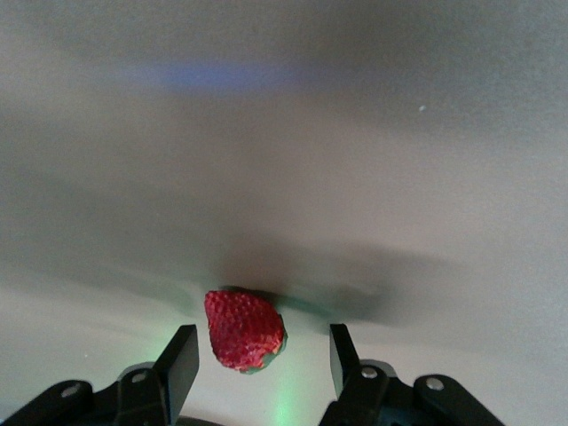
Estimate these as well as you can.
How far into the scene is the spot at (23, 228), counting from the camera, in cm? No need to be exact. about 15 cm
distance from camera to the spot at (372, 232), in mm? about 114 mm
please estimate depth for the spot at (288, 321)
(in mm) about 163 mm
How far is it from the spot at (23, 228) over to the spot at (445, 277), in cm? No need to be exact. about 17 cm
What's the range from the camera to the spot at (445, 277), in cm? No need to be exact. about 12 cm
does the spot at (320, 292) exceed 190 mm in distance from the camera nope
